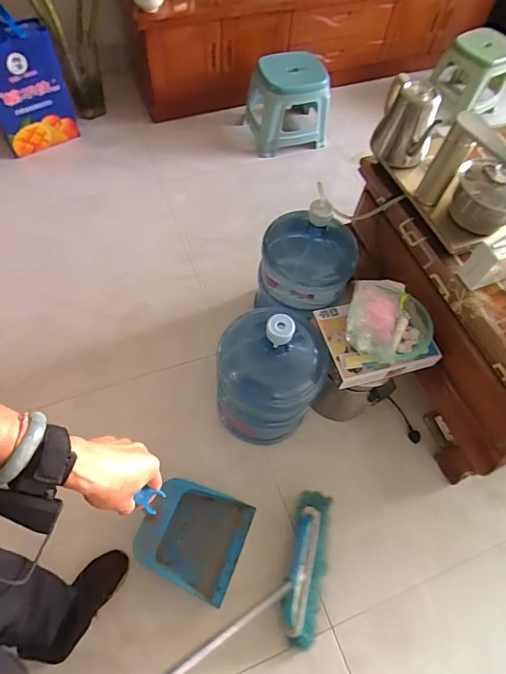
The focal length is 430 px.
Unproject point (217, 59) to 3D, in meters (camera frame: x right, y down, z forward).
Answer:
(-0.138, -1.082, 1.656)

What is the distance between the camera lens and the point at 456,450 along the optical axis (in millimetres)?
1181

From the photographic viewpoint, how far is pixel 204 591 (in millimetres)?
1038

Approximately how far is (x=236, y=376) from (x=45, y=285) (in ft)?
2.779

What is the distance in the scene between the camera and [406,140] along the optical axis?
965 millimetres

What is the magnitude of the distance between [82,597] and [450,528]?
957 mm

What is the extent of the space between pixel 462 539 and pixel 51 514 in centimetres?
113.4

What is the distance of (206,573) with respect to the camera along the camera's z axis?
1048 mm

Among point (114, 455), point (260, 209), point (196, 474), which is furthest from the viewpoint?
point (260, 209)

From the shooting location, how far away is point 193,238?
1.540 m

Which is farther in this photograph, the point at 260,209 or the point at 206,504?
the point at 260,209

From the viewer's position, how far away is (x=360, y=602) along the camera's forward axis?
106.0cm

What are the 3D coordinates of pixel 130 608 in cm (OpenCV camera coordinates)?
(-29.1, 64.7, 101.3)

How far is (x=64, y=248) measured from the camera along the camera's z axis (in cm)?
151.2

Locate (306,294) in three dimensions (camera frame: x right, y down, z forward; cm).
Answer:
(14.9, -11.6, 117.4)

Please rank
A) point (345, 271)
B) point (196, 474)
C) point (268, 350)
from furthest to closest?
point (196, 474) → point (345, 271) → point (268, 350)

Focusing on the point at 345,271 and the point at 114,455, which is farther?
the point at 345,271

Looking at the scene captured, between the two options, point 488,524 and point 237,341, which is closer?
point 237,341

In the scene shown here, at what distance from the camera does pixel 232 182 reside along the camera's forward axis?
1672mm

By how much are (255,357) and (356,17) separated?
4.897ft

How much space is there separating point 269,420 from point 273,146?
3.751 feet

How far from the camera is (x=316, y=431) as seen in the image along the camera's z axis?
1.251 m

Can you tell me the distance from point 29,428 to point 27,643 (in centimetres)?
68.9
